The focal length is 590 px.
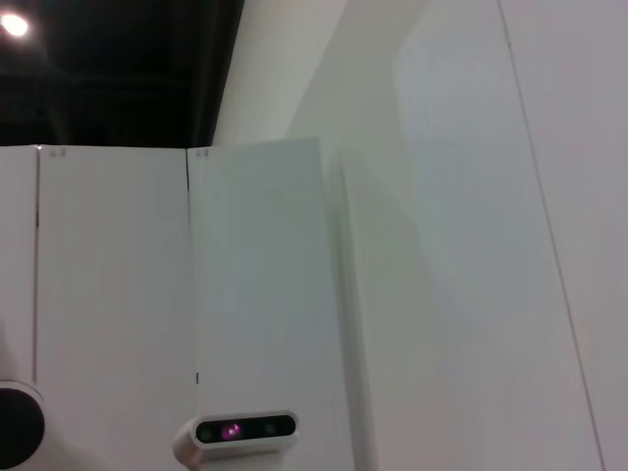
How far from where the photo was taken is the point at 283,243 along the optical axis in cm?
146.6

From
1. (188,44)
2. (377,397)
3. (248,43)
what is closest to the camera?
(377,397)

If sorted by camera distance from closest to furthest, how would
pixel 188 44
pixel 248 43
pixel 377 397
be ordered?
pixel 377 397
pixel 248 43
pixel 188 44

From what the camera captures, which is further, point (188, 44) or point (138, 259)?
point (188, 44)

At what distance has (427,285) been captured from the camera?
1075 mm

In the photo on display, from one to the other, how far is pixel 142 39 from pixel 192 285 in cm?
245.6

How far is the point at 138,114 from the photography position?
3.894 metres

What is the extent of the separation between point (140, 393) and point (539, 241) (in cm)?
95.7

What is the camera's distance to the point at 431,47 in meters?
1.039

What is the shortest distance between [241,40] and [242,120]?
330mm

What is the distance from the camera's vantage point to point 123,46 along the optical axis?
346.9 centimetres

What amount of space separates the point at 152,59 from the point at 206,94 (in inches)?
32.55

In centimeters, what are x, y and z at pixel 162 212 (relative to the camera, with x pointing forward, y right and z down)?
(147.4, -39.2, -6.3)

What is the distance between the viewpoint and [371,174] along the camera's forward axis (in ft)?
4.279

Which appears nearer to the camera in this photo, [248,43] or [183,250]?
[183,250]

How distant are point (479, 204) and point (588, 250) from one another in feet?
0.760

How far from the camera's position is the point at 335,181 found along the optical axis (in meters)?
1.525

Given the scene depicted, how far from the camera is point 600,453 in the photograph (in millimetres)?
696

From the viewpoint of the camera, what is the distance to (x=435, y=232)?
3.426ft

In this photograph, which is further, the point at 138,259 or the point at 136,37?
the point at 136,37

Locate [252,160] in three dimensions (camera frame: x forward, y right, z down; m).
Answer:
(1.528, -0.175, -0.199)

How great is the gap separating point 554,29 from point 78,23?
3.182 metres

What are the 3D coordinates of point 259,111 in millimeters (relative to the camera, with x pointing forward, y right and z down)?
(2244, -231, -478)
